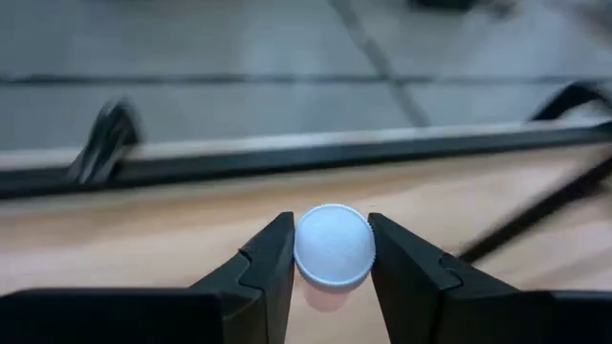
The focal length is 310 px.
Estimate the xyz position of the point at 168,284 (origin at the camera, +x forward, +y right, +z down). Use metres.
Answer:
(0.194, -0.088, 0.069)

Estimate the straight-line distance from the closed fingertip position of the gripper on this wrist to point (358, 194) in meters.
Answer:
0.17

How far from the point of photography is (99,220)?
211 millimetres

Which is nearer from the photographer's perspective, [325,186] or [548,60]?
[325,186]

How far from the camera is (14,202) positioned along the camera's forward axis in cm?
20.5

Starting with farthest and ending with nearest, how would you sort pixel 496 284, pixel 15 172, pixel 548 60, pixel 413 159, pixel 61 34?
pixel 548 60, pixel 61 34, pixel 413 159, pixel 15 172, pixel 496 284

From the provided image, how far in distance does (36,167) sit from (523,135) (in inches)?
18.36

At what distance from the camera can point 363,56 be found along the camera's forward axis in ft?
7.33

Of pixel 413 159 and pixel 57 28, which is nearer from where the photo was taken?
pixel 413 159

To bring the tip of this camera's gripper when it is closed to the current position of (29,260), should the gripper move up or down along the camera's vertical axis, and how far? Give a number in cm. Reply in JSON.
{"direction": "down", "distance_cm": 3.3}

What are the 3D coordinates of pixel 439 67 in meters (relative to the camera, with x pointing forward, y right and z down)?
(2.346, 1.001, -0.816)

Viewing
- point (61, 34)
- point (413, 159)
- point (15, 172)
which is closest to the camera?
point (15, 172)

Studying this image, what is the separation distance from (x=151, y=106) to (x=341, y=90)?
106.9 centimetres

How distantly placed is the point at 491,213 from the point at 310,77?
176.1cm

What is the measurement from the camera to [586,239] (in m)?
0.29

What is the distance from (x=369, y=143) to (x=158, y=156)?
18.3 centimetres

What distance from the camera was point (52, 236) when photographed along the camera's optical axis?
19.8 cm

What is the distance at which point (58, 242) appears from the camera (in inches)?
7.74

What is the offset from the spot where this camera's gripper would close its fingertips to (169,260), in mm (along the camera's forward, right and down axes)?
(94, -101, 38)

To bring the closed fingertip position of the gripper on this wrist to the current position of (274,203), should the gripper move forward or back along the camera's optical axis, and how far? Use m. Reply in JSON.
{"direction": "forward", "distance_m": 0.139}

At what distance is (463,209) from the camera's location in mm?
285

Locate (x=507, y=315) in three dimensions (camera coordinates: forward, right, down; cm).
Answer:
(4.3, 2.8, 2.0)

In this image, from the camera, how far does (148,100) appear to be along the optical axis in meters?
1.51

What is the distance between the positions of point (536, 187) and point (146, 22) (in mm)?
2280

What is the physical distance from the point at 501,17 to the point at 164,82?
11.543 ft

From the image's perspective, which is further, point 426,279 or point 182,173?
point 182,173

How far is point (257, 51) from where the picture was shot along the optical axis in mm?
2001
